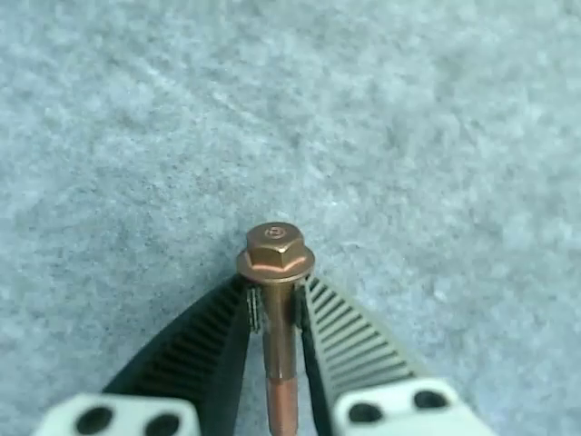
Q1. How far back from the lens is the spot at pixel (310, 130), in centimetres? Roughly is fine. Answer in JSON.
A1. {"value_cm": 13}

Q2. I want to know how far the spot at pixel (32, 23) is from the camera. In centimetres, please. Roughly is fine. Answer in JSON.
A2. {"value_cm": 12}

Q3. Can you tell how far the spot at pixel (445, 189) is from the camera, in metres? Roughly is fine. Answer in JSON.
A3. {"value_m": 0.14}

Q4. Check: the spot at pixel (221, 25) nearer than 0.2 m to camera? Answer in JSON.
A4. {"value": true}

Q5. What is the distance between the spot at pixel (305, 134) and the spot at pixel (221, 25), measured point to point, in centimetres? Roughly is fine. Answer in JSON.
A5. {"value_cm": 4}

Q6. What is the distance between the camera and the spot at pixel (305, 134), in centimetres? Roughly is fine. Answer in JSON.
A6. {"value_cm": 13}

